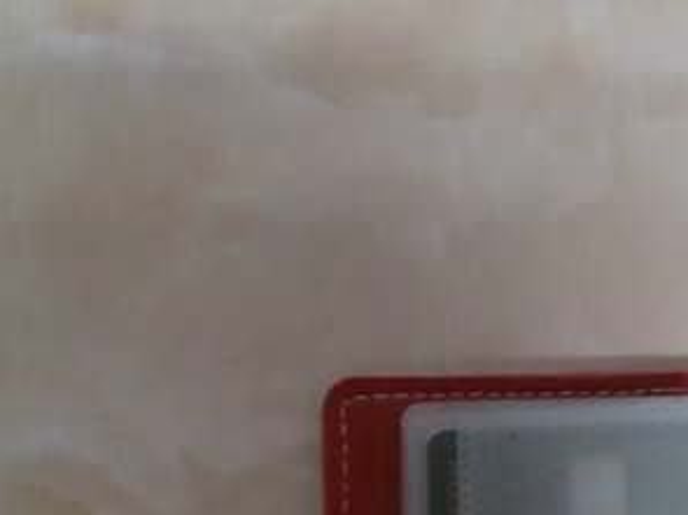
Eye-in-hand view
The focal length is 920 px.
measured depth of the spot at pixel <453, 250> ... 15 cm.
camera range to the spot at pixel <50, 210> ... 15 cm.
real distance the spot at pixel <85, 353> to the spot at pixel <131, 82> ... 4 cm.
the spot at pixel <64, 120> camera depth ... 15 cm.
